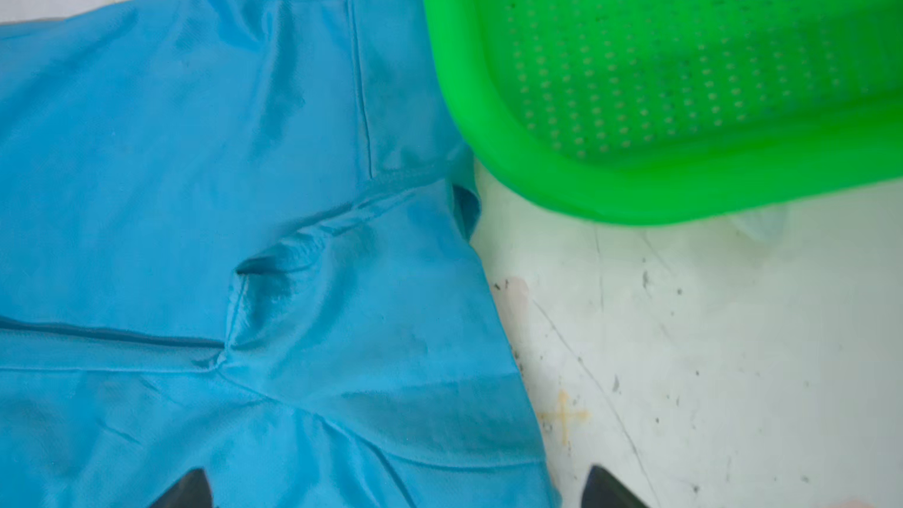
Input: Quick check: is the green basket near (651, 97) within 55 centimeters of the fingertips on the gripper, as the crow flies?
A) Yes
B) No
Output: A
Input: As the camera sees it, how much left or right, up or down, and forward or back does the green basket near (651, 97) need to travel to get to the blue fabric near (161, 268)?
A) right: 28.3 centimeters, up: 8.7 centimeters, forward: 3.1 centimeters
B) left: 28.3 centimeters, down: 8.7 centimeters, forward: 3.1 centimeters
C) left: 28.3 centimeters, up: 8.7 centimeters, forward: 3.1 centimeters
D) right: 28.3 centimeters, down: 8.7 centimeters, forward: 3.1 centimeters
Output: B
